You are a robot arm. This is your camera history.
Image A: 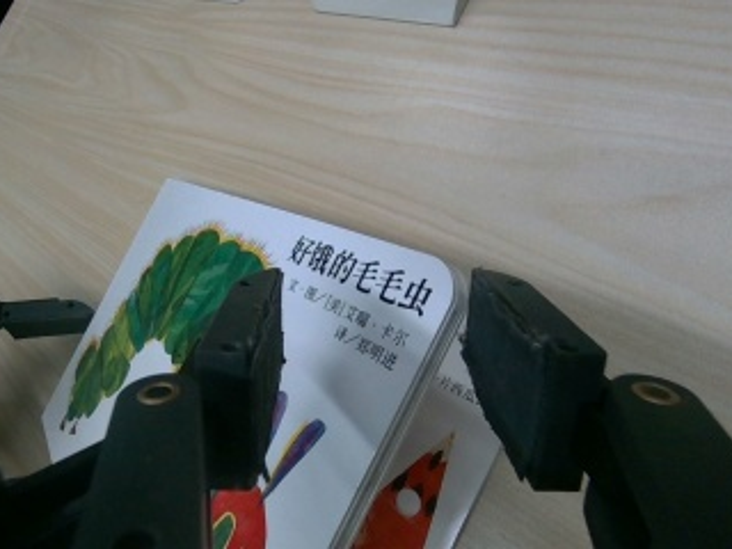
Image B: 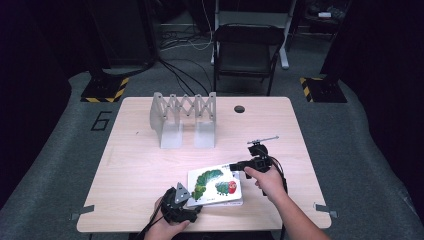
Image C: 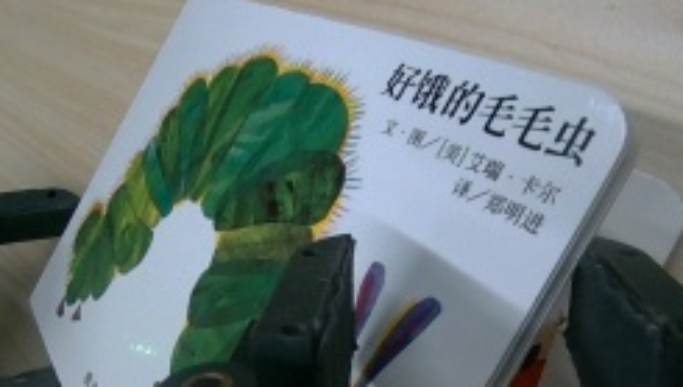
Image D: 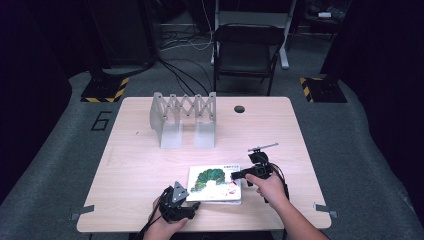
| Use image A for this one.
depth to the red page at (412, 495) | 0.159 m |
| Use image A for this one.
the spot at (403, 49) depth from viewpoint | 0.213 m |
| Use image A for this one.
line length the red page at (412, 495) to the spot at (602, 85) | 0.149 m |
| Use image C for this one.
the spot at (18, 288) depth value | 0.277 m |
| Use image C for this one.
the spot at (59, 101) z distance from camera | 0.296 m |
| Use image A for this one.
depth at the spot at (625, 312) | 0.151 m |
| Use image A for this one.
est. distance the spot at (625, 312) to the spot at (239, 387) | 0.124 m |
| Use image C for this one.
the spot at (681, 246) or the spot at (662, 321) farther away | The spot at (681, 246) |
